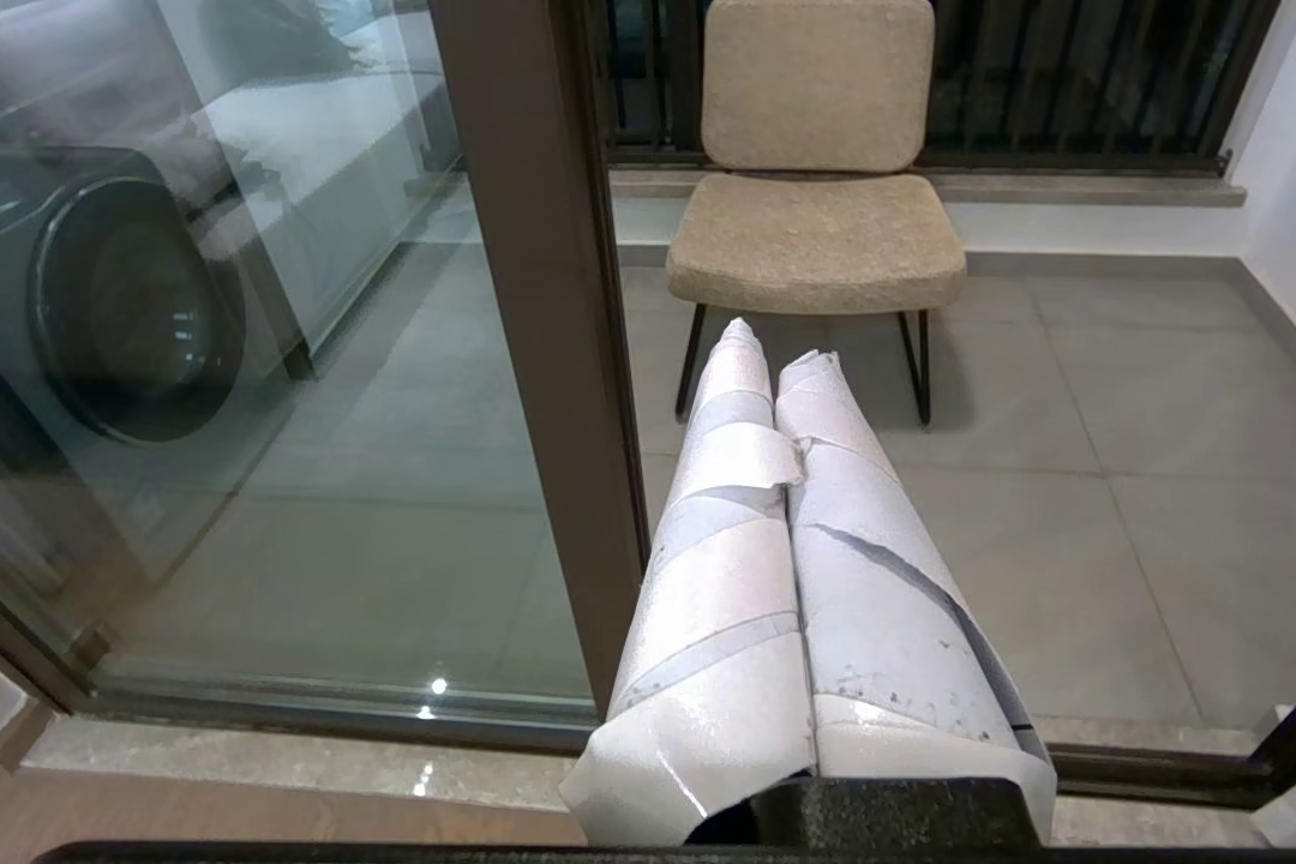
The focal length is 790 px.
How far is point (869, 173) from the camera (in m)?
2.058
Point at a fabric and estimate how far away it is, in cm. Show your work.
Pixel: (813, 247)
Edge pixels: (673, 243), (961, 245)
Apparent size = √((961 − 673)² + (245 − 243)²) = 288 px
True size ≈ 63.6 cm
Depth = focal length × true size / apparent size = 790 × 63.6 / 288 = 174.5 cm
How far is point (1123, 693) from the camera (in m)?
1.366
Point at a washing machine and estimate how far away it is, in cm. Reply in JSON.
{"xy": [113, 322], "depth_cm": 76.9}
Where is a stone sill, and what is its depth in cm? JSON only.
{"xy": [967, 187], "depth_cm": 223.8}
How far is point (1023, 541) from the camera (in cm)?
162.5
